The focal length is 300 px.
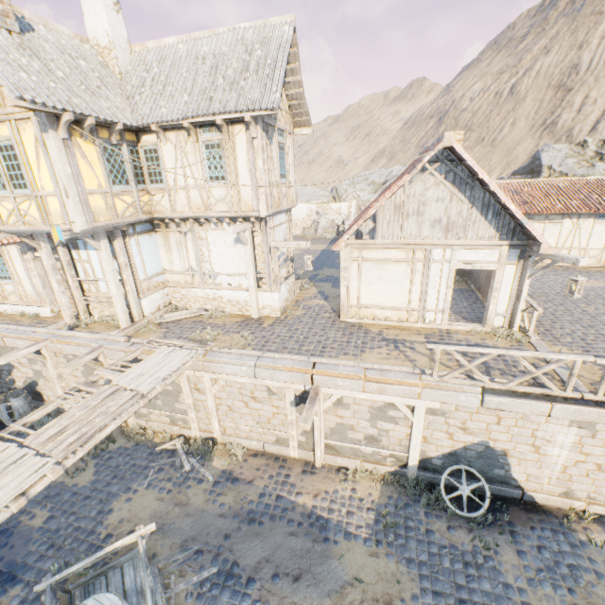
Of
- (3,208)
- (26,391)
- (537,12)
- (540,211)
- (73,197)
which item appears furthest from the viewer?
(537,12)

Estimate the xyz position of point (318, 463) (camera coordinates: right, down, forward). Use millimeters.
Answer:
(487, 5037, 9453)

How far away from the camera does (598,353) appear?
29.3 feet

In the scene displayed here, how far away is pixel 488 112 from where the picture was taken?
52938 mm

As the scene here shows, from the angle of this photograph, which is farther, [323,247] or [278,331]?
[323,247]

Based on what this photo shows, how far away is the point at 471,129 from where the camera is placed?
5341cm

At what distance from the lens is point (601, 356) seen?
8.73m

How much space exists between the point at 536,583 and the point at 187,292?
13573mm

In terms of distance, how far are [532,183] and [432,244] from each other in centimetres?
1377

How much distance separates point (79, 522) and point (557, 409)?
494 inches

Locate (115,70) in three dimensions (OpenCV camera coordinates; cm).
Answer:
(-673, -836, 1090)

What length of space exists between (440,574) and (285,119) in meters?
14.9

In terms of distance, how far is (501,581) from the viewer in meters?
6.66

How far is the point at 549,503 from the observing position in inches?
317

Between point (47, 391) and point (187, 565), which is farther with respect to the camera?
point (47, 391)

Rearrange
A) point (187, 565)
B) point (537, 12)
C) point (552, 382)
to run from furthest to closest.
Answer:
point (537, 12)
point (552, 382)
point (187, 565)

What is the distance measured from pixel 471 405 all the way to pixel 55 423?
9800 mm

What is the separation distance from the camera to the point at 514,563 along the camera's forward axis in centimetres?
695

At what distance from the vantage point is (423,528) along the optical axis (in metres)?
7.72

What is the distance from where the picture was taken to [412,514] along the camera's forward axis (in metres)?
8.05

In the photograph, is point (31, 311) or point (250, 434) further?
point (31, 311)

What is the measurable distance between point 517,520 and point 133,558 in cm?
927

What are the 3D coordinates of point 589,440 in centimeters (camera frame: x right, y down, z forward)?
(687, 329, 724)
